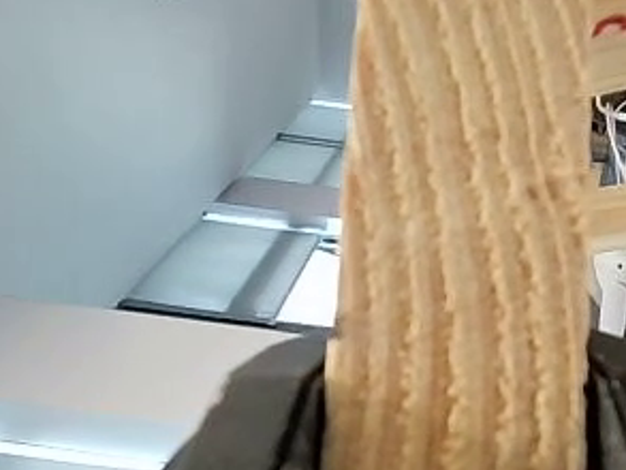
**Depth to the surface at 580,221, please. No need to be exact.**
About 3 in

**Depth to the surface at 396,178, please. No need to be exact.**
About 3 in

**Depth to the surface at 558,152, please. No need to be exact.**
About 3 in

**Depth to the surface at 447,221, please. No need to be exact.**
About 3 in

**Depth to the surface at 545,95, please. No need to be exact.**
About 3 in

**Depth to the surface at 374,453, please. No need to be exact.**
About 3 in

